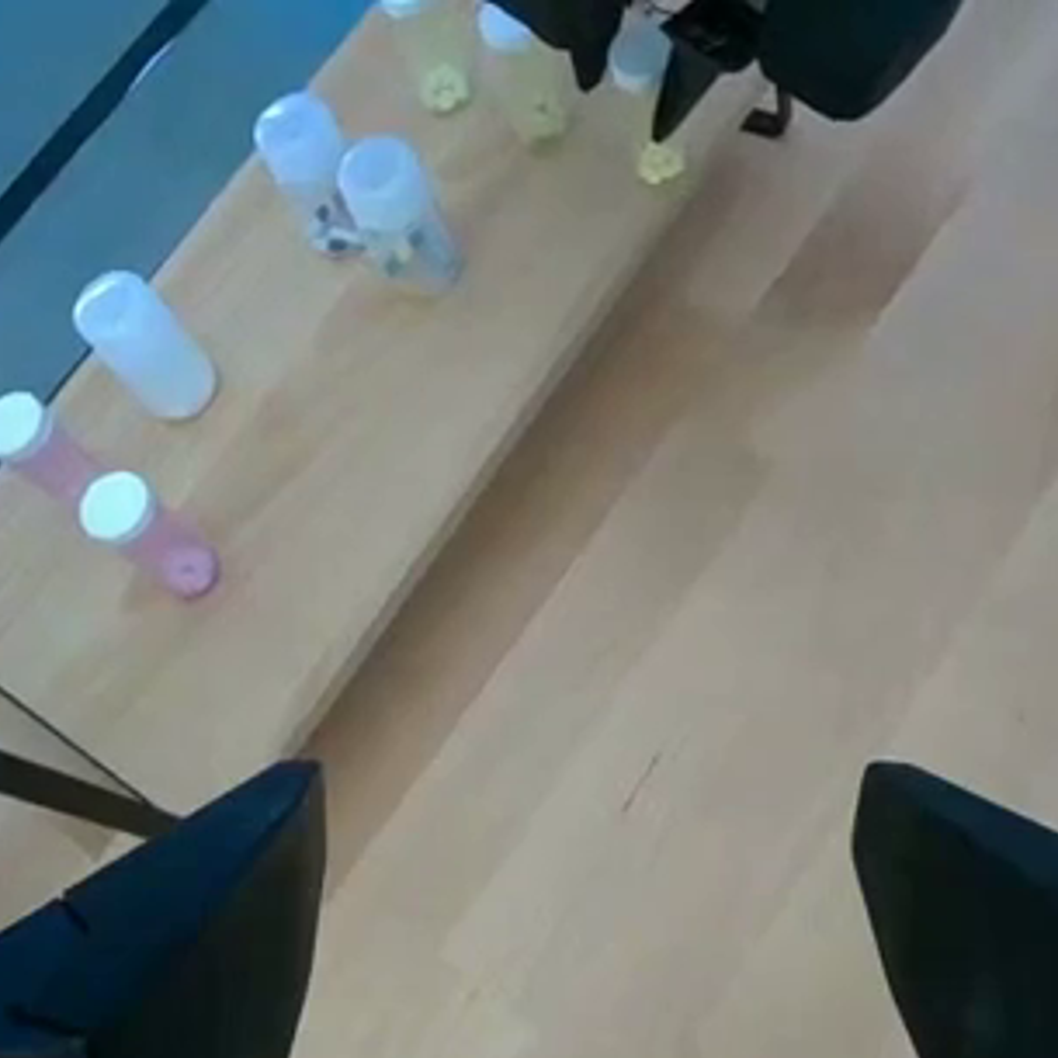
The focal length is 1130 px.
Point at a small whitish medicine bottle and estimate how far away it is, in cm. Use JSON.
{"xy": [133, 331], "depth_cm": 43.5}
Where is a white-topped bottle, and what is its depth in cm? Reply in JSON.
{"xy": [293, 133], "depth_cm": 44.0}
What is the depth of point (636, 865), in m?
0.414
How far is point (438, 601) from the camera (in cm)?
47.0
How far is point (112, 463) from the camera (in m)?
0.479
